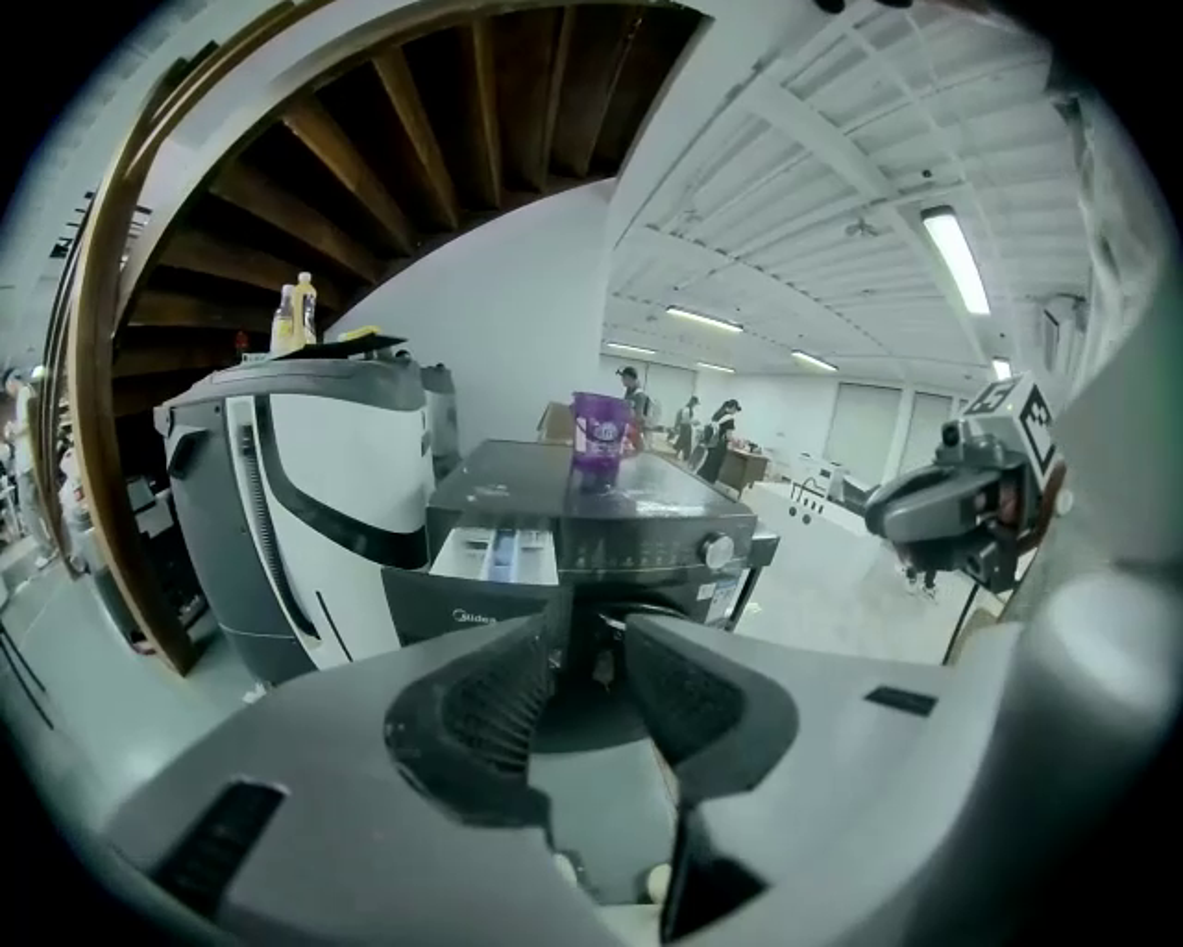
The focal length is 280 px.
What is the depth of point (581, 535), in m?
0.425
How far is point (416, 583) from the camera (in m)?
0.257
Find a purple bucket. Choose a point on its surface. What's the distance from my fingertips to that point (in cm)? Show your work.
Where the fingertips would meet: at (607, 603), depth ≈ 11.0 cm
Purple bucket: at (601, 418), depth ≈ 70.0 cm
Ahead = object depth - fingertip depth = 70.0 - 11.0 = 59.0 cm
Right of the fingertips ≈ 2.6 cm
Down from the fingertips ≈ -19.8 cm
Distance = sqrt(ahead^2 + right^2 + down^2) = sqrt(59.0^2 + 2.6^2 + (-19.8)^2) = 62.3 cm
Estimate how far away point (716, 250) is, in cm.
221.1
